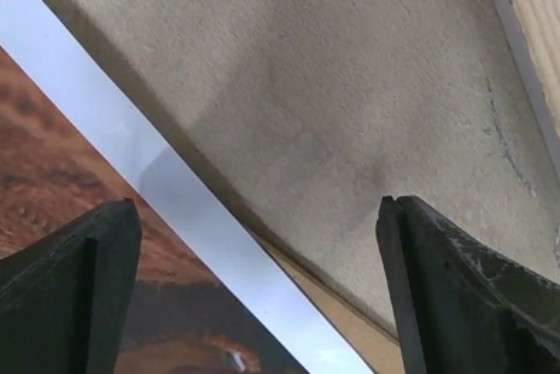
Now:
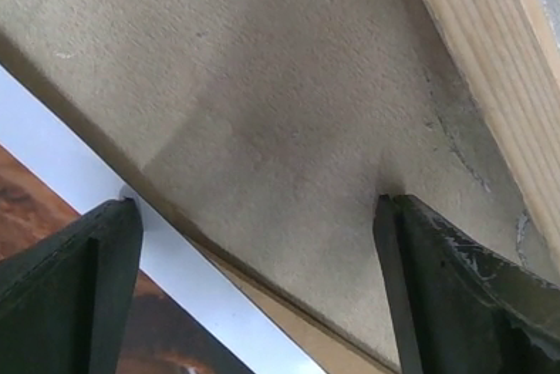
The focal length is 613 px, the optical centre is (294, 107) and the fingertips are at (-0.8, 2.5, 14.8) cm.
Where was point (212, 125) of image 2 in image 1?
[283, 122]
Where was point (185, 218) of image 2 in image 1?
[247, 208]
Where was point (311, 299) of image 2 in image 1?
[358, 290]
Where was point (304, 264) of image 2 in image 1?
[355, 257]
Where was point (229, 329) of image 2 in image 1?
[277, 317]
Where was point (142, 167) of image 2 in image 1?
[212, 157]
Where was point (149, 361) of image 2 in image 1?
[197, 345]
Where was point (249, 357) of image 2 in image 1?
[293, 345]
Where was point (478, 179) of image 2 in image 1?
[525, 184]
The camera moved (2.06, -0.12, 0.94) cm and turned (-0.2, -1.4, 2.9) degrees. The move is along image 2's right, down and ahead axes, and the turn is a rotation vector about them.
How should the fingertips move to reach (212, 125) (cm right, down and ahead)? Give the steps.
Match in image 1: (283, 122)
Lens distortion: small
Corrected for the turn = (283, 122) rotated by (0.2, 1.4, -2.9) degrees = (299, 120)
Parallax in x = 299 - 212 = 87 px
Pixels from centre = 299 - 294 = 5 px
Depth = (focal length * move right - pixels from centre * move ahead) / parallax = (613 * 2.06 - 5 * 0.94) / 87 = (1262.78 - 4.7) / 87 = 1258.08 / 87 = 14.5 cm
Right of the camera = (x - centre x) * depth / focal length = (212 - 294) * 14.5 / 613 = -1.9 cm
Down from the camera = (y - centre y) * depth / focal length = (125 - 107) * 14.5 / 613 = 0.4 cm
Offset = (right, down, depth) - fingertips = (-1.9, 0.4, 14.5) - (-0.8, 2.5, 14.8) = (-1.1, -2.1, -0.3) cm
Between the fingers? maybe
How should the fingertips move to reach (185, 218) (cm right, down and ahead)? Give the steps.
Match in image 1: (247, 208)
Lens distortion: small
Corrected for the turn = (247, 208) rotated by (0.2, 1.4, -2.9) degrees = (267, 208)
Parallax in x = 267 - 185 = 82 px
Pixels from centre = 267 - 294 = -27 px
Depth = (focal length * move right - pixels from centre * move ahead) / parallax = (613 * 2.06 - (-27) * 0.94) / 82 = (1262.78 - (-25.38)) / 82 = 1288.16 / 82 = 15.7 cm
Right of the camera = (x - centre x) * depth / focal length = (185 - 294) * 15.7 / 613 = -2.8 cm
Down from the camera = (y - centre y) * depth / focal length = (218 - 107) * 15.7 / 613 = 2.8 cm
Offset = (right, down, depth) - fingertips = (-2.8, 2.8, 15.7) - (-0.8, 2.5, 14.8) = (-2.0, 0.3, 0.9) cm
Between the fingers? maybe
